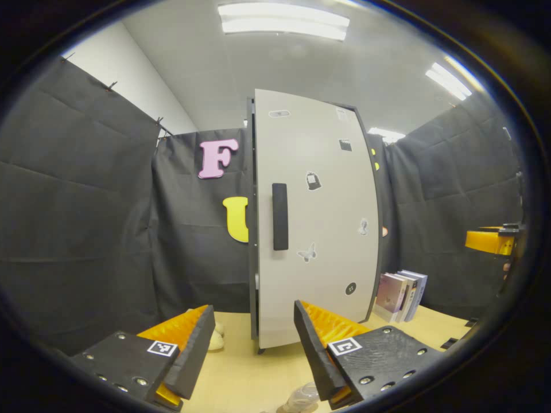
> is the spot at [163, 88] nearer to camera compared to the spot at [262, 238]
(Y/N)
N
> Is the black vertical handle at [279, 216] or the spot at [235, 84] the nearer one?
the black vertical handle at [279, 216]
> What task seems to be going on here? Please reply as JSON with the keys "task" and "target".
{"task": "opening or closing a door", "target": "the pale door with stickers on it"}
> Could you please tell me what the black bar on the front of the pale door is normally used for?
It is a handle, normally used for pulling the door open or pushing it closed.
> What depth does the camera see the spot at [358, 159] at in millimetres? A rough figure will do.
approx. 574 millimeters
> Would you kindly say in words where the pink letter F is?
The pink letter F is on the dark cloth backdrop, to the left of the pale door.
